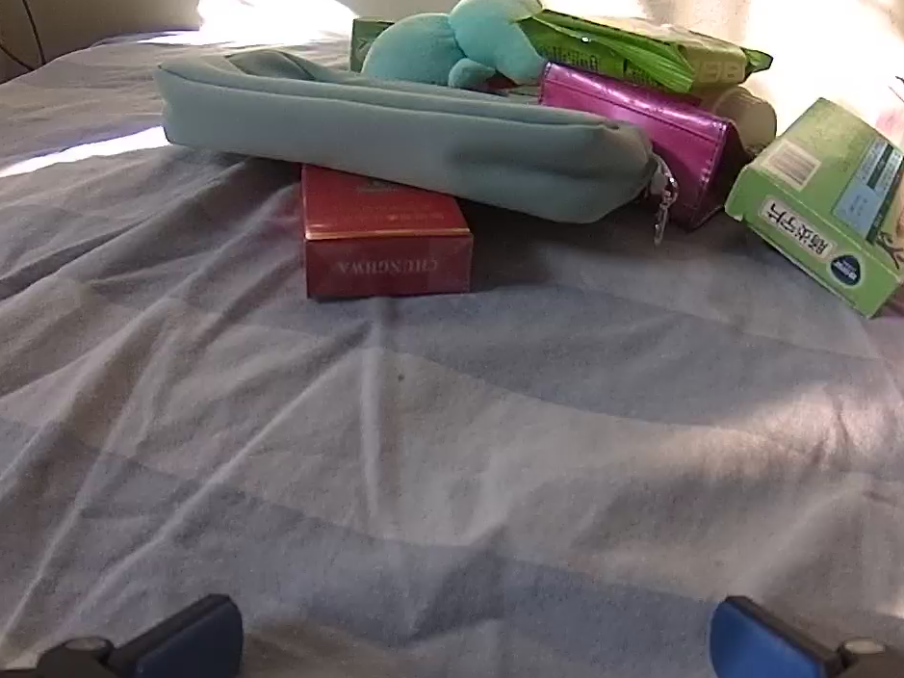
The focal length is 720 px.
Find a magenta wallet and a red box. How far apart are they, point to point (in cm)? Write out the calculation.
Magenta wallet: at (696, 143), depth ~ 27.9 cm
Red box: at (375, 239), depth ~ 22.3 cm
Difference across the image ~ 14.1 cm
Depth difference = 27.9 - 22.3 = 5.6 cm
Straight-line distance = sqrt(difference across the image**2 + depth difference**2) = sqrt(14.1**2 + 5.6**2) = 15.2 cm
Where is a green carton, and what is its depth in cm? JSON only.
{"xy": [830, 191], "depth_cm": 26.5}
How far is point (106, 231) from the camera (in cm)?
25.8
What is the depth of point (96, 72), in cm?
44.3
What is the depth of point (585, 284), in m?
0.254
